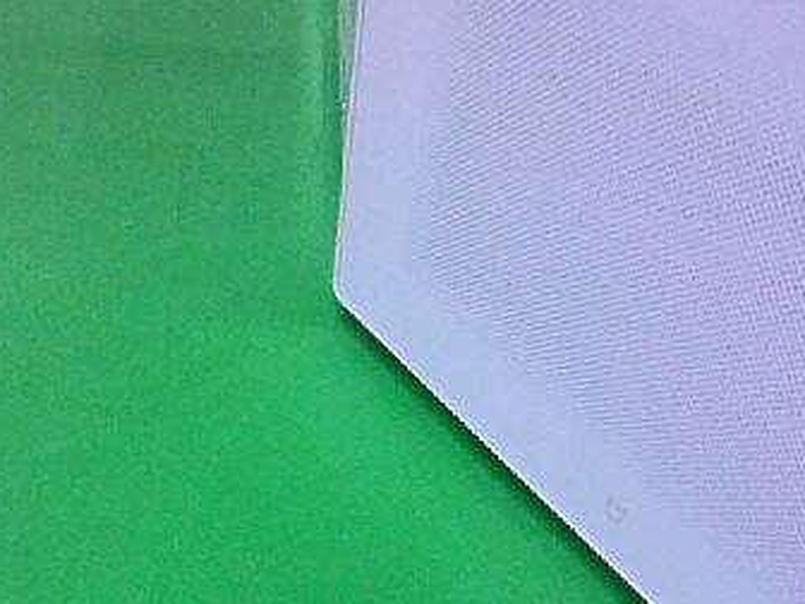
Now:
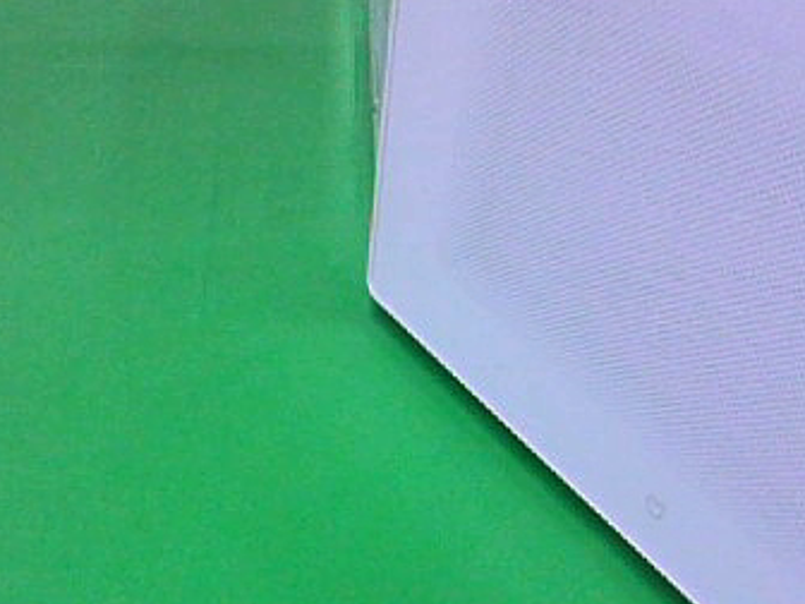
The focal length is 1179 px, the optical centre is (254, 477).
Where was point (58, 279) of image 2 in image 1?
[24, 280]
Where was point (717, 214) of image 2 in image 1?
[677, 223]
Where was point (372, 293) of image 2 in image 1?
[338, 297]
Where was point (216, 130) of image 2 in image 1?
[184, 133]
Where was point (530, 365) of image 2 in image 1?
[494, 370]
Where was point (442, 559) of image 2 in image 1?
[406, 563]
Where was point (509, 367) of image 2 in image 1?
[473, 372]
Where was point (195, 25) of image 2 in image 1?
[164, 27]
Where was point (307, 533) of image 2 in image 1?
[273, 536]
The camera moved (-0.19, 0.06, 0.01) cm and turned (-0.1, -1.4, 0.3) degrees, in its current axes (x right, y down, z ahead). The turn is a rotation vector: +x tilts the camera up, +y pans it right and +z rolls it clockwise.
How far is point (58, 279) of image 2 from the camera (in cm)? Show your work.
Match in image 1: (24, 280)
Lens distortion: small
With the camera's turn undone = (24, 280) rotated by (0.1, 1.4, -0.3) degrees = (53, 280)
Disparity in x = 53 - 58 = -5 px, too small to triangulate
Estimated depth ~ 56.7 cm
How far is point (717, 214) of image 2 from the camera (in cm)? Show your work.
Match in image 1: (677, 223)
Lens distortion: small
With the camera's turn undone = (677, 223) rotated by (0.1, 1.4, -0.3) degrees = (709, 216)
Disparity in x = 709 - 717 = -8 px, too small to triangulate
Estimated depth ~ 34.2 cm
